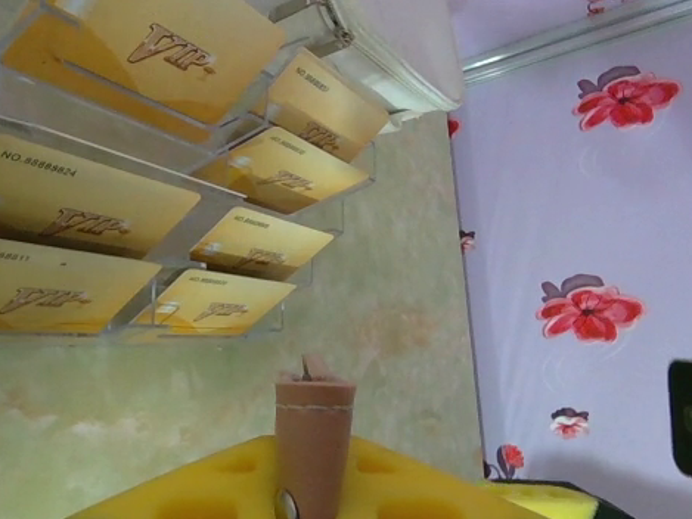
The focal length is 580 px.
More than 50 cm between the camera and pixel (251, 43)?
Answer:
nope
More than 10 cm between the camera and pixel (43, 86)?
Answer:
yep
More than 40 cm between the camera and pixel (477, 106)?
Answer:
yep
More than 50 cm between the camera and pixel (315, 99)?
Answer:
nope
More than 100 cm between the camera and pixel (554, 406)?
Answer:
nope
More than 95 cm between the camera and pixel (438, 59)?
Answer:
nope
